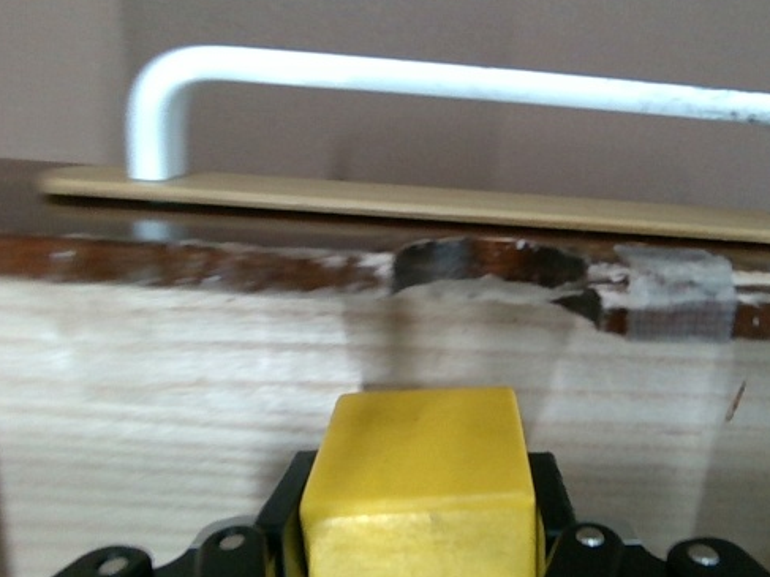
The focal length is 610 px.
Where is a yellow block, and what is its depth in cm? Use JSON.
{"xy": [418, 508], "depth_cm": 12.5}
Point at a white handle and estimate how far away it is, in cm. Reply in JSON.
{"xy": [162, 92], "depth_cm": 13.2}
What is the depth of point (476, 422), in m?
0.150
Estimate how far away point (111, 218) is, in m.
0.116
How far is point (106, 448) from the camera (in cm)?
18.7
